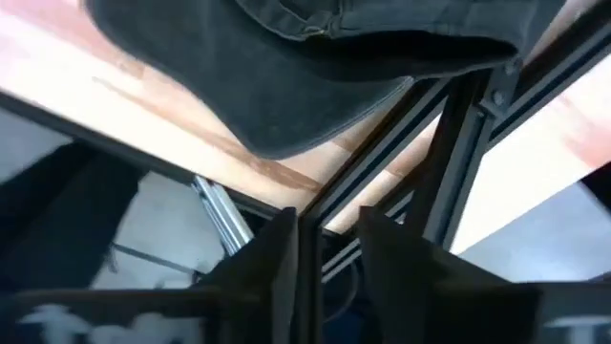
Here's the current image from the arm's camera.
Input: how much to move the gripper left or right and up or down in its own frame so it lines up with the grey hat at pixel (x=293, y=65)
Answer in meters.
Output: left 0.017m, up 0.049m
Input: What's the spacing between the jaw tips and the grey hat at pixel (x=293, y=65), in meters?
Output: about 0.117m
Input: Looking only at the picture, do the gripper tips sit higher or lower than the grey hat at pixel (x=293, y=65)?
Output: lower
